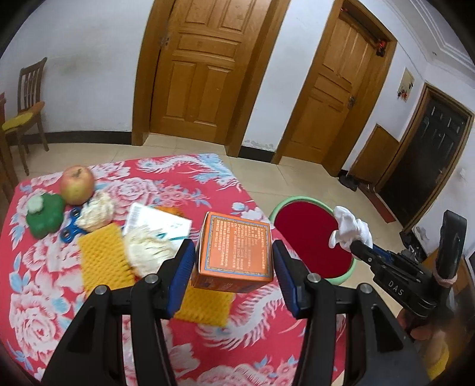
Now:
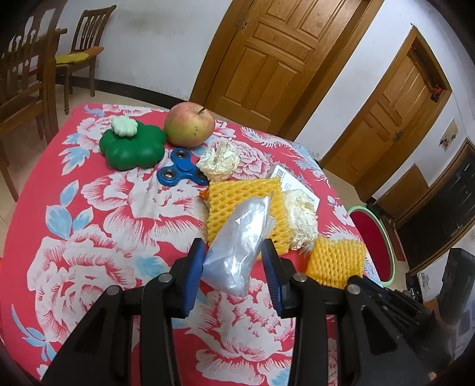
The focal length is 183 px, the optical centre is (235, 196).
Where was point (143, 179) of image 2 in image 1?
[53, 241]
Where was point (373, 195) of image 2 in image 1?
[343, 167]
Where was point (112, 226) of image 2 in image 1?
[39, 280]
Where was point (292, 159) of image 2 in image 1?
[191, 174]
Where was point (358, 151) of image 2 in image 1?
[315, 130]
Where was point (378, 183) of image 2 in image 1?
[344, 154]
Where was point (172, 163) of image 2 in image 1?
[70, 223]
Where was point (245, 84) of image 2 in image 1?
[182, 98]
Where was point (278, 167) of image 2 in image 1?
[134, 204]
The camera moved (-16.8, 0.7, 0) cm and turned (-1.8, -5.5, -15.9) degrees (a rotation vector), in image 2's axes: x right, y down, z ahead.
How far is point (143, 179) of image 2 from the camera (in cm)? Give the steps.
Match in image 1: (53, 241)
Lens distortion: too large to triangulate
Estimated depth ~ 19.7 cm
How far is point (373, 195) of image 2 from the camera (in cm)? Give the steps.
Match in image 1: (343, 167)
Lens distortion: too large to triangulate
Estimated depth ~ 184.7 cm
